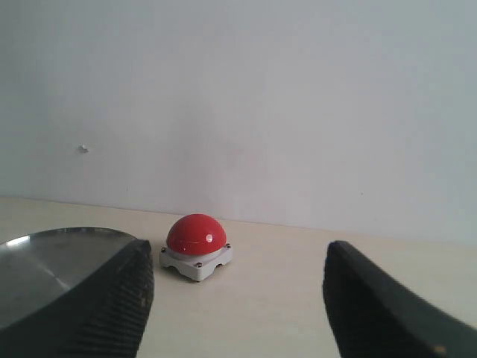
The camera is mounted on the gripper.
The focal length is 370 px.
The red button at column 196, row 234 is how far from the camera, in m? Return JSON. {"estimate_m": 0.53}
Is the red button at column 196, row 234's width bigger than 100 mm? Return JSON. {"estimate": false}
